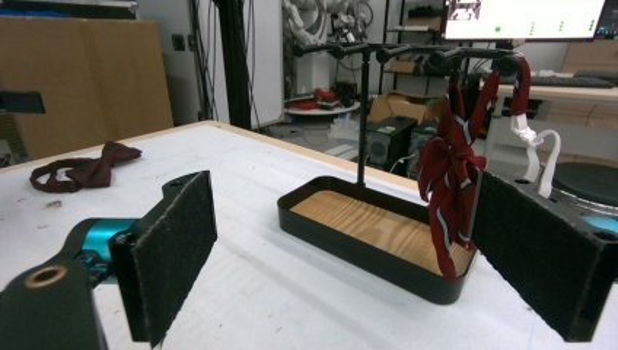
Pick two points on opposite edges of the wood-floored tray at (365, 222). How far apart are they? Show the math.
Physical size ≈ 19.8 cm
Opposite edges: (294, 190), (466, 273)
Apparent size = √((466 − 294)² + (273 − 190)²) = 191 px
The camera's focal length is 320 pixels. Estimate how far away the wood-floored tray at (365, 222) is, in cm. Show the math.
Distance from the camera = focal length × physical size / apparent size = 320 × 19.8 / 191 = 33.2 cm
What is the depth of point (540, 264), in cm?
7.2
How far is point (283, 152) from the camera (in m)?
0.571
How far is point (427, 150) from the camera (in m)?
0.293
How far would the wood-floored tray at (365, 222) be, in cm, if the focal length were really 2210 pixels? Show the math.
Distance from the camera = focal length × physical size / apparent size = 2210 × 19.8 / 191 = 229.1 cm
